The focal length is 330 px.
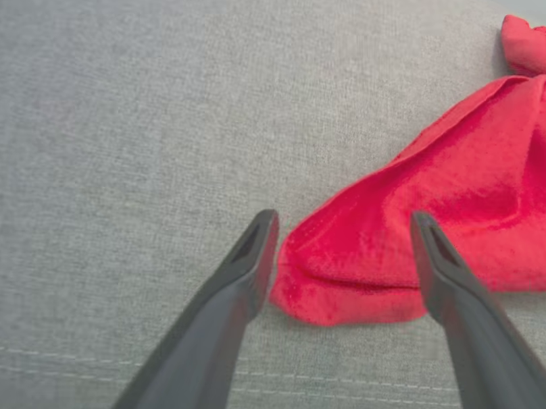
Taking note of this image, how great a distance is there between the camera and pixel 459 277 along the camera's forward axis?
7.1cm

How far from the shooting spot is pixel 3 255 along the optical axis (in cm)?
14.4

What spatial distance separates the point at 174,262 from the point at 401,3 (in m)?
0.295

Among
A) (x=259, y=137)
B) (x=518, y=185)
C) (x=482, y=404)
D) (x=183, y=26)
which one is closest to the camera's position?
(x=482, y=404)

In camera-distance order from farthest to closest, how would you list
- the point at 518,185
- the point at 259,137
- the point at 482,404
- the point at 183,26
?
the point at 183,26, the point at 259,137, the point at 518,185, the point at 482,404

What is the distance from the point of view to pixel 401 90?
21.3cm

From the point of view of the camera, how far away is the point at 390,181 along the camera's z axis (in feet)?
0.486

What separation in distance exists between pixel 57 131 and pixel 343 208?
0.136m

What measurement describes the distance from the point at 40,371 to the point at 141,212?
0.070m

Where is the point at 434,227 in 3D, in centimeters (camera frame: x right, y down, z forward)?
(4.6, 0.6, 8.7)

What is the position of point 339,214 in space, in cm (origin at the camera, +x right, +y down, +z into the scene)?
(3.1, 0.5, 14.8)

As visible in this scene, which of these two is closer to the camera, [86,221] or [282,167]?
[86,221]

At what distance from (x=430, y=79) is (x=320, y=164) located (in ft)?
0.407

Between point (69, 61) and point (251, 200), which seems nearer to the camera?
point (251, 200)

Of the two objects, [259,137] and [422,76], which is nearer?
[259,137]

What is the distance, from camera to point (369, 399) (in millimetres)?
144

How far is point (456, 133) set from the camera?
157 mm

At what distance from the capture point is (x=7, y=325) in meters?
0.139

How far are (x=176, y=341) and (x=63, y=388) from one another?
0.333 feet

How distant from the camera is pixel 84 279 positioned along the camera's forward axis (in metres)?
0.145

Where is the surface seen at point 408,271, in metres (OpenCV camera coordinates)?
(0.057, 0.028, 0.130)

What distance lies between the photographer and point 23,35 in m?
0.194

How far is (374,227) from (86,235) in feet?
0.398
